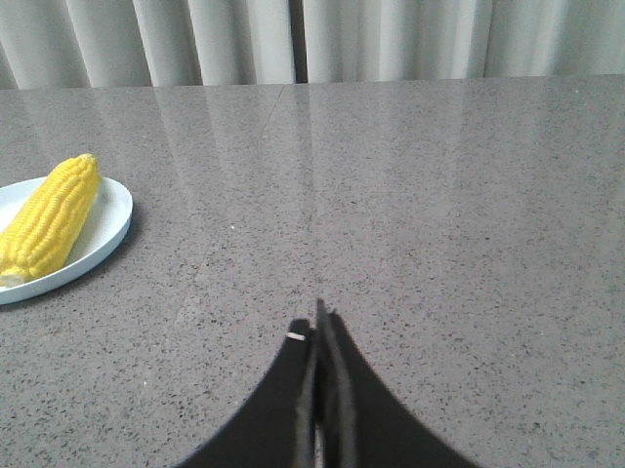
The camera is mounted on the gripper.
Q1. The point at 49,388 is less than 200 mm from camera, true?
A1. no

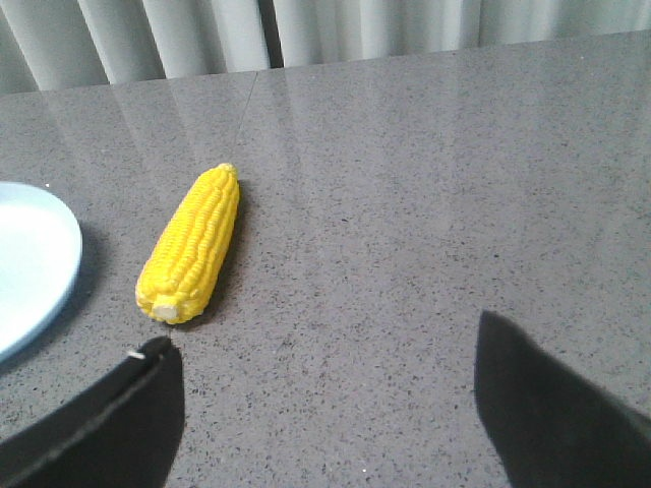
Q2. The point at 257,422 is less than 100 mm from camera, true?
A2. no

